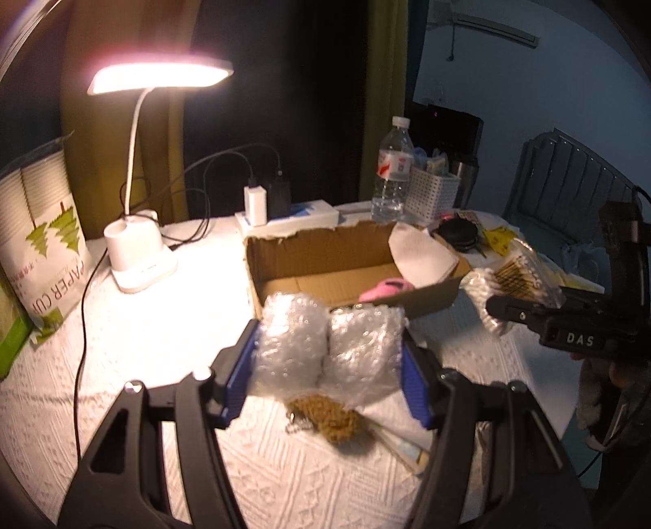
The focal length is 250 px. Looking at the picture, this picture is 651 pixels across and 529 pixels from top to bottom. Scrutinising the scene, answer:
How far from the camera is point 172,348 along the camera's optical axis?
21.5cm

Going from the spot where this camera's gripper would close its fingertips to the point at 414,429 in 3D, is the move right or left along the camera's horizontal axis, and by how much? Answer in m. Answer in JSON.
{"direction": "right", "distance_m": 0.068}

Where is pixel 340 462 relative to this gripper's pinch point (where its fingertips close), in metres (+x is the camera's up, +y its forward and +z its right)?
(-0.123, 0.021, 0.013)

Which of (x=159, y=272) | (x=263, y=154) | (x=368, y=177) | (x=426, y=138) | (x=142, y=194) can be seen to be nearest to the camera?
(x=159, y=272)

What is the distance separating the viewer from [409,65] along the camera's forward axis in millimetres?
1183

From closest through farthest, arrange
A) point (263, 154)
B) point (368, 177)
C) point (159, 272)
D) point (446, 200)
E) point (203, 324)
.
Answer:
point (203, 324) < point (159, 272) < point (446, 200) < point (263, 154) < point (368, 177)

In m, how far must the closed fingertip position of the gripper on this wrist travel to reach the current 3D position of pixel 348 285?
0.20

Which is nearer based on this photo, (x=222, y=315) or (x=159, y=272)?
(x=222, y=315)

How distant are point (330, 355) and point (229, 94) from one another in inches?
31.26

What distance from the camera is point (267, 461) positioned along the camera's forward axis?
0.14 meters

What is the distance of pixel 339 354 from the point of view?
3.86 inches

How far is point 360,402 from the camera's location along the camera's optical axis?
90mm

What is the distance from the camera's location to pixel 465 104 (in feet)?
4.98

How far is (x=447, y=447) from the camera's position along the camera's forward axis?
4.3 cm

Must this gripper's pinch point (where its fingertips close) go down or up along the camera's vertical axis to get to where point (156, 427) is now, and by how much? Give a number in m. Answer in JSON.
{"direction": "down", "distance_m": 0.020}

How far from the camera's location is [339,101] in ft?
2.80

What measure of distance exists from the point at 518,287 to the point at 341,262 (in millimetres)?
231

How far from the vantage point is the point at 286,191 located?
403 millimetres

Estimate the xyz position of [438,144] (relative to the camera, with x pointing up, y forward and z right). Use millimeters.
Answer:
(906, 1611, 876)

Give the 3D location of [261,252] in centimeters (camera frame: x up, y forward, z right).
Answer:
(1.3, 29.5, -7.5)

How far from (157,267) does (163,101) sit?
342 millimetres

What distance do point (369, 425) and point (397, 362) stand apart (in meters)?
0.12

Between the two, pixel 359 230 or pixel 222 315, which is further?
pixel 359 230

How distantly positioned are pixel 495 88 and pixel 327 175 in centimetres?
178.2

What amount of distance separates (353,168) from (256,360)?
1092 millimetres

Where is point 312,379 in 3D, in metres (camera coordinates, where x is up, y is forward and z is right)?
(-0.047, 0.093, -0.004)

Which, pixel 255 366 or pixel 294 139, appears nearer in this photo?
pixel 255 366
